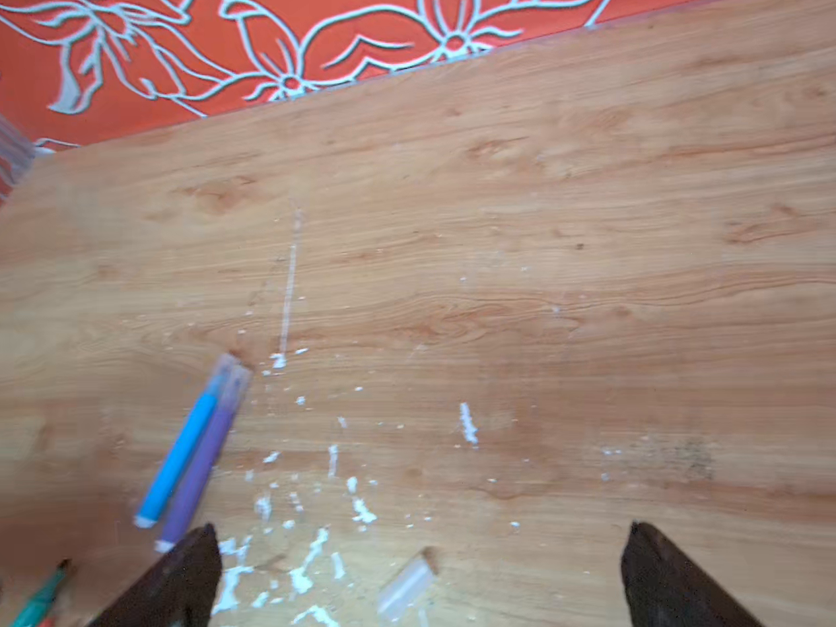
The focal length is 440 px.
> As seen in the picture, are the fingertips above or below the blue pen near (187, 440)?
The fingertips appear below the blue pen near (187, 440) in the picture.
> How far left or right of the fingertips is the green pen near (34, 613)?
That's 27.9 cm left.
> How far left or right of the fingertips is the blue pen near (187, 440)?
That's 18.4 cm left.
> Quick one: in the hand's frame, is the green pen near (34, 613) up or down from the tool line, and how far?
You'd move 25.1 cm down.
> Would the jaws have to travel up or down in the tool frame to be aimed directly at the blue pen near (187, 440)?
The gripper should go down.
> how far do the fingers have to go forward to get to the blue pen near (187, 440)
About 20.9 cm.
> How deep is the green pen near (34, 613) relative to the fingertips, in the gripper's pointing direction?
That'd be 13.1 cm.
